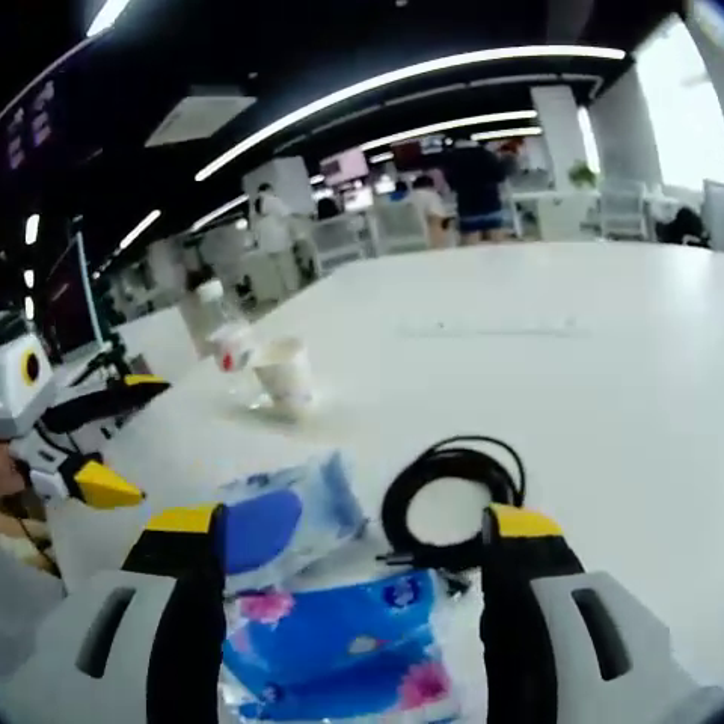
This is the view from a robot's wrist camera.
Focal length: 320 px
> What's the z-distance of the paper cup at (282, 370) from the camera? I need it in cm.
Around 33.7 cm.
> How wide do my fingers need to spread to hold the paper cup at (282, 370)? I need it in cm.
Best guess: 5.6 cm.
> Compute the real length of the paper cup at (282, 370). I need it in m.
Maybe 0.096 m.
